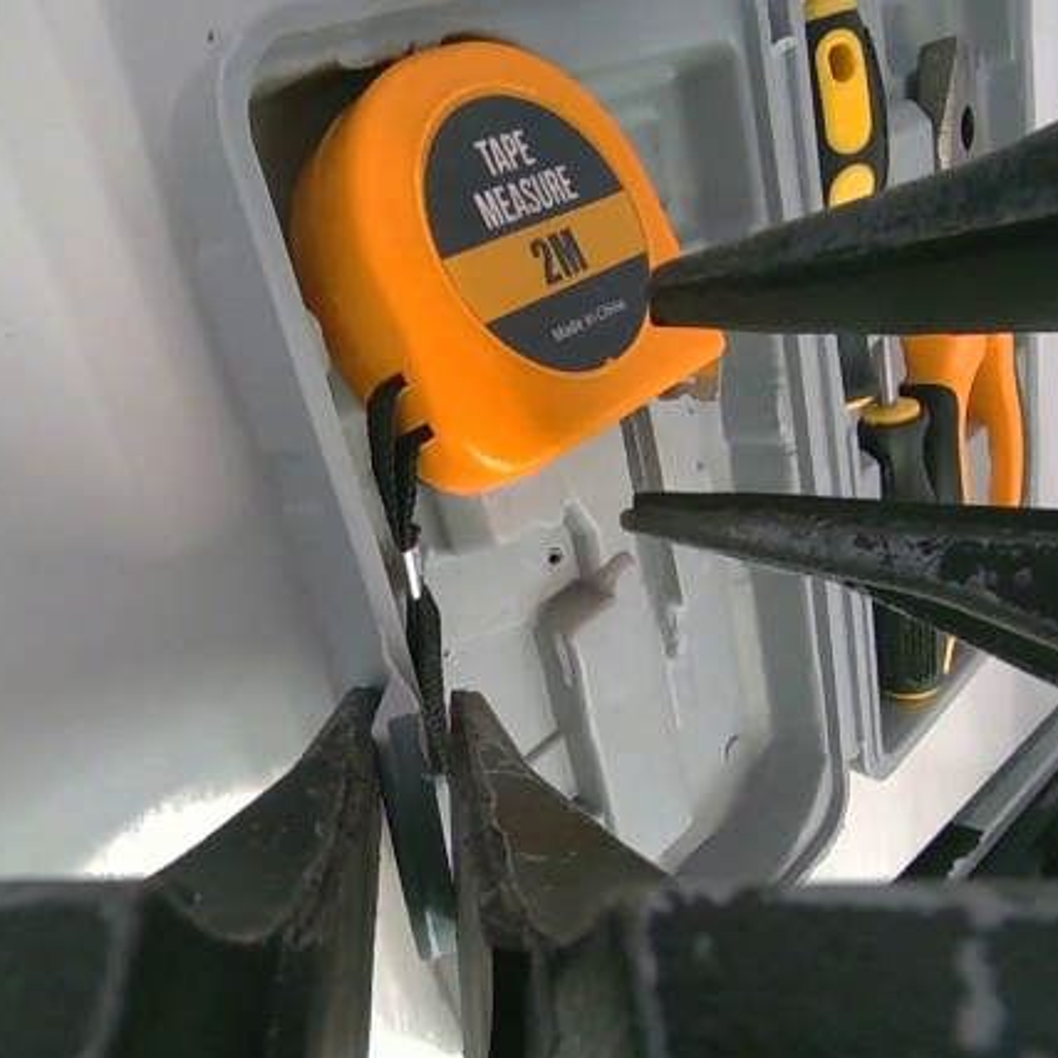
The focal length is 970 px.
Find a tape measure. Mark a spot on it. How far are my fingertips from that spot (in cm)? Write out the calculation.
Where the fingertips would meet: at (414, 717), depth ~ 14.9 cm
Tape measure: at (479, 229), depth ~ 12.3 cm
Forward = object depth - fingertip depth = 12.3 - 14.9 = -2.6 cm
Right of the fingertips ~ 0.9 cm
Down from the fingertips ~ -6.5 cm
Total distance = sqrt(forward**2 + right**2 + down**2) = sqrt((-2.6)**2 + 0.9**2 + (-6.5)**2) = 7.1 cm
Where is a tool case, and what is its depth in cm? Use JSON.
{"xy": [628, 712], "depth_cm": 17.8}
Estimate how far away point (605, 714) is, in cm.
17.5
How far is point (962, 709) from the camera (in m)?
0.354
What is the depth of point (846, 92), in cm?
18.8
